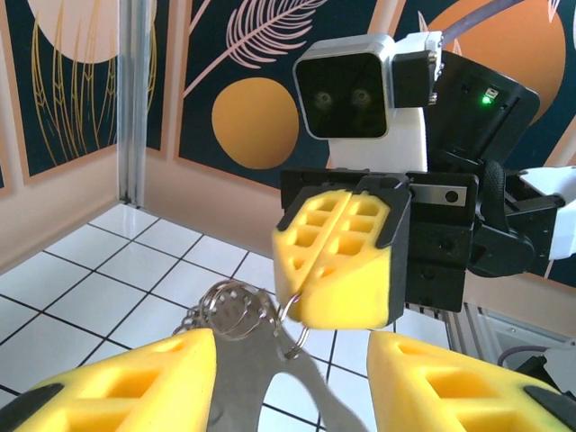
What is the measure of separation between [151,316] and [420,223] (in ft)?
1.506

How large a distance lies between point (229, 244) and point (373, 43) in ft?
1.982

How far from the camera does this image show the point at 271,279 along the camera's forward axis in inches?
26.06

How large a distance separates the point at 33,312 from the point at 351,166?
0.501m

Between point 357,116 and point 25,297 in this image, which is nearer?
point 357,116

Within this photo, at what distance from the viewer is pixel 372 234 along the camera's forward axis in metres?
0.140

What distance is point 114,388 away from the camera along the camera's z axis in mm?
71

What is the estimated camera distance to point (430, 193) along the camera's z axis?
0.177 metres

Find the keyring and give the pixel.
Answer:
(232,310)

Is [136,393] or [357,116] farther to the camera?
[357,116]

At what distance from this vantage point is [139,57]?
66.9 centimetres

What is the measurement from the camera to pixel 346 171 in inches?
7.38

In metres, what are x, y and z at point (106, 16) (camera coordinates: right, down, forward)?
(-0.307, -0.344, 0.602)

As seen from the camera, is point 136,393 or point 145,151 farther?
point 145,151

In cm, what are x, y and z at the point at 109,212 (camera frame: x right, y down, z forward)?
(-35.6, -1.0, 71.4)

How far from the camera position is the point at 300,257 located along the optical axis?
0.450 feet

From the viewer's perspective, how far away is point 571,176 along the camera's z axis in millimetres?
271

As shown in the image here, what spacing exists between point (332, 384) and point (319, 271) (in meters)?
0.428
